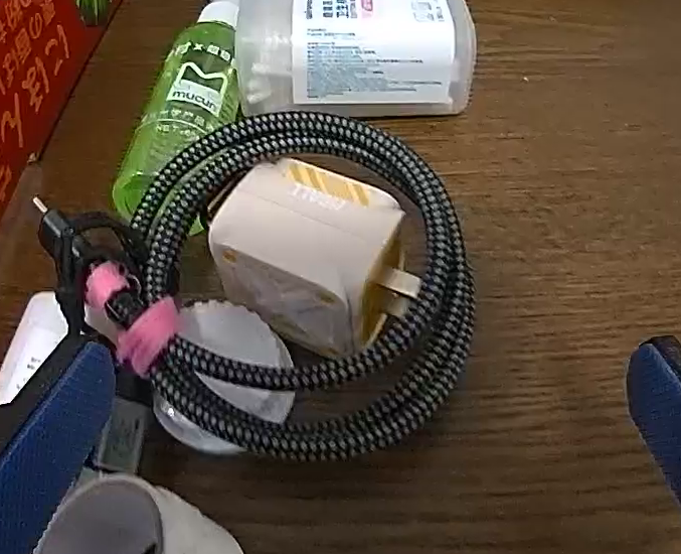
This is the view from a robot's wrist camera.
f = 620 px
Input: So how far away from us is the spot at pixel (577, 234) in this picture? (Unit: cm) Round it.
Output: 19 cm
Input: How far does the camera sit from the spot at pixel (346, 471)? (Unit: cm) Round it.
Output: 15 cm
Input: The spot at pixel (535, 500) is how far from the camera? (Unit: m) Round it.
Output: 0.15 m
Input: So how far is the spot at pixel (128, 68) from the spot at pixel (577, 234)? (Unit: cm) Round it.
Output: 20 cm
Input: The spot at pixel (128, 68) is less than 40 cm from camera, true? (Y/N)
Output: Y
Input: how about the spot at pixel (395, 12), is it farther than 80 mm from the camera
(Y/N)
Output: Y
